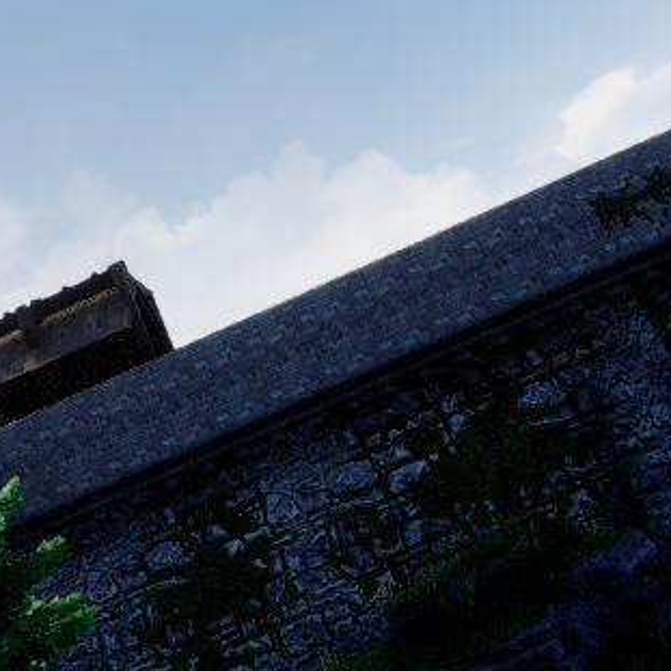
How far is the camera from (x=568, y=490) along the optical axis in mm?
17099

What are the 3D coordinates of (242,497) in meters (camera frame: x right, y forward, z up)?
(-2.41, 17.39, -4.11)

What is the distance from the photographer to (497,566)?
43.6ft

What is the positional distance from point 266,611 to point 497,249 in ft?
34.9

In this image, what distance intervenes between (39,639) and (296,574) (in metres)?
8.51

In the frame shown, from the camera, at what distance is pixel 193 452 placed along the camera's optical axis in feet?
56.4

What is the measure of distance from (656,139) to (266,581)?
1478 centimetres

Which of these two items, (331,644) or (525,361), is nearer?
(331,644)

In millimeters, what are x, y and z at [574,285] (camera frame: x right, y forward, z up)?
(5791, 17635, 1211)

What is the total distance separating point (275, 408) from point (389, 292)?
4.14 metres

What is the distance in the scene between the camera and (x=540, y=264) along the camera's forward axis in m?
17.8

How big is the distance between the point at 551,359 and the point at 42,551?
1253 centimetres

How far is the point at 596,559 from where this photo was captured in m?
12.8

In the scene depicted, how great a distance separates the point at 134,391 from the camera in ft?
57.6

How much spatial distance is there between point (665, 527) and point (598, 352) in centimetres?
424

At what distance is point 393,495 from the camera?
1725cm

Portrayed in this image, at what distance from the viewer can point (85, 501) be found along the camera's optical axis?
56.1 feet

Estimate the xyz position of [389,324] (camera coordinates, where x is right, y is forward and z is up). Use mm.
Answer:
(1286, 17627, 260)

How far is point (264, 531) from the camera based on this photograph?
17188 mm
